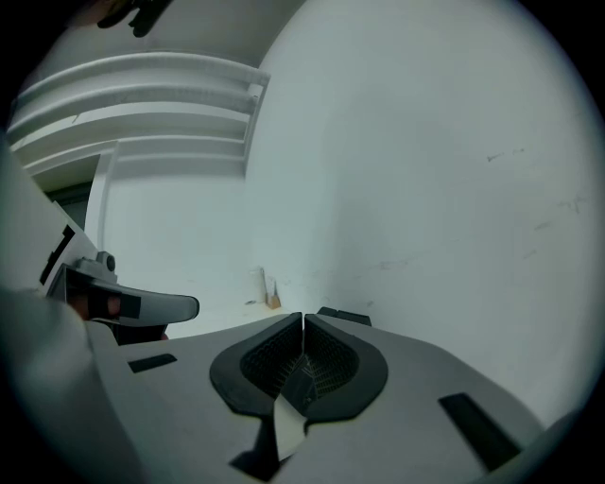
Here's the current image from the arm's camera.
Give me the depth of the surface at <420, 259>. 7.4 in.
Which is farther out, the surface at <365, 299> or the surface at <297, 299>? The surface at <297, 299>.
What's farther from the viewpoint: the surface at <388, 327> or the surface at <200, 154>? The surface at <200, 154>.
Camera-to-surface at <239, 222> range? 33.8 in.
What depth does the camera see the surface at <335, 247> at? 13.0 in.
